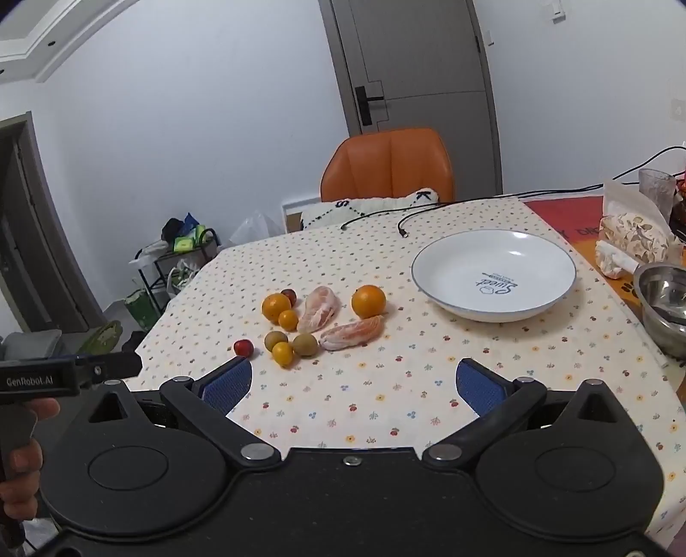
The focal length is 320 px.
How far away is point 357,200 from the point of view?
3.393ft

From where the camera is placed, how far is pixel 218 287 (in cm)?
55.7

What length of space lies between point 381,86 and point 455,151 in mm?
575

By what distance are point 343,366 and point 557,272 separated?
0.280 m

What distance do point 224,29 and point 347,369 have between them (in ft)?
6.742

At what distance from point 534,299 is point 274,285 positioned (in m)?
0.387

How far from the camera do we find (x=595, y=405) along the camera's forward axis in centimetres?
6.7

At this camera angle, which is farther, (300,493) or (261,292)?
(261,292)

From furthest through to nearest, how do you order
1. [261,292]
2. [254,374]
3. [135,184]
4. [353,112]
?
[135,184]
[353,112]
[261,292]
[254,374]

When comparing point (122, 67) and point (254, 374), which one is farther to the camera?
point (122, 67)

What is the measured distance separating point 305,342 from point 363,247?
0.890 feet

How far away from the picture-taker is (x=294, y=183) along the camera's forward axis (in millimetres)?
1851

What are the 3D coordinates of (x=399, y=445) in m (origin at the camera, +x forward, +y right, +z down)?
(0.228, 0.037, 0.128)

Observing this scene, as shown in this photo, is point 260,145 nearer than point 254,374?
No

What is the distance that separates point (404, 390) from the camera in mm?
278

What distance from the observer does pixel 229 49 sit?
4.659ft

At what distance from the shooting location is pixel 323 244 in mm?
626

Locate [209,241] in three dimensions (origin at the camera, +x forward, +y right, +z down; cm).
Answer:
(191.0, -92.4, -26.6)

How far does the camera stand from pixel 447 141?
1.690 meters

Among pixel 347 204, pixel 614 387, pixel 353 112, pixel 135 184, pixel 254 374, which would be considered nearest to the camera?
pixel 614 387

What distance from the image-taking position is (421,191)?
0.948 metres

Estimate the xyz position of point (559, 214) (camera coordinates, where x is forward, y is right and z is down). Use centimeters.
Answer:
(53.7, 41.5, -13.8)

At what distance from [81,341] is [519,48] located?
372.7 cm
